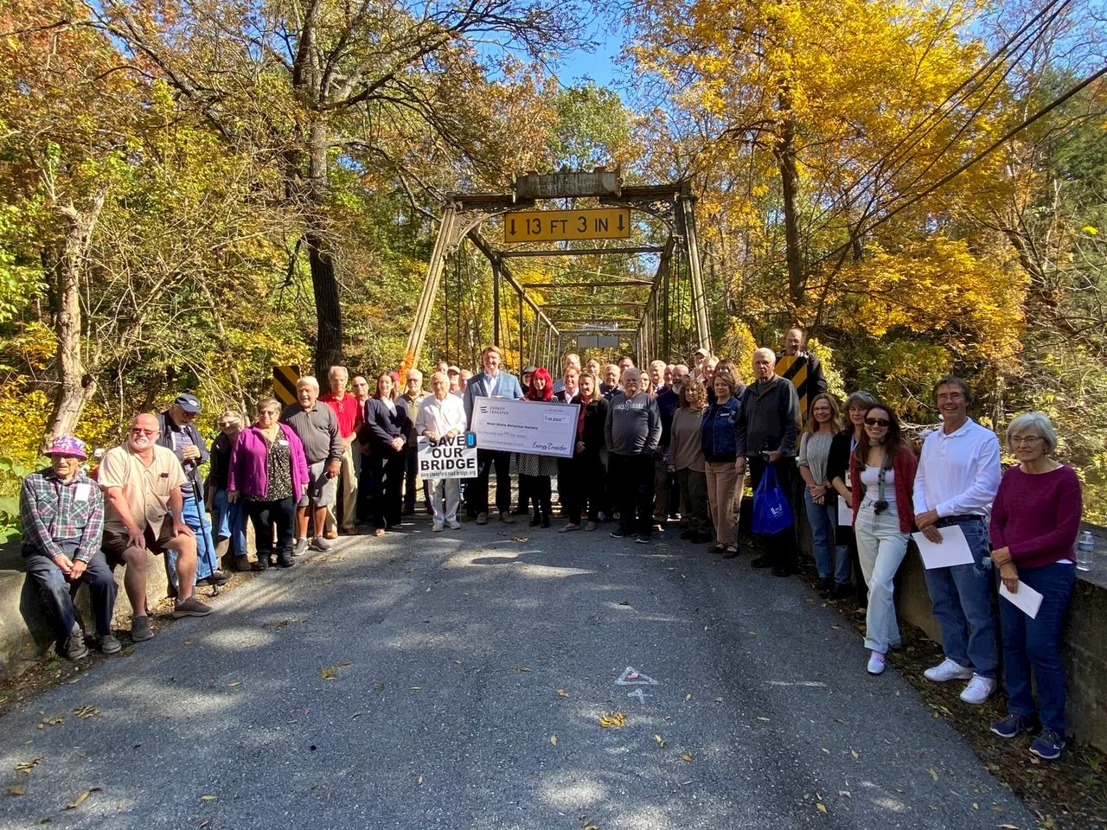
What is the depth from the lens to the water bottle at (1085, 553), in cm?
309.0
